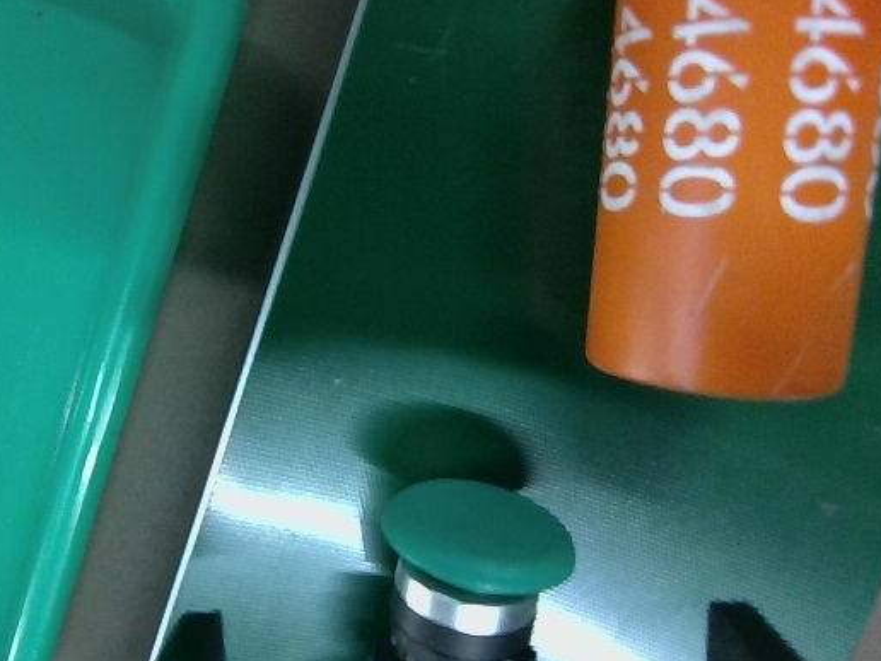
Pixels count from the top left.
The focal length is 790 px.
Hey, if I want the gripper to line up with the green tray near column 40, row 69, should it head down or up in the picture? up
Toward the green button: must the green tray near column 40, row 69 shift left or right in the frame? right
Tell me whether the green button needs to go down or up in the image to reach the green tray near column 40, row 69. up
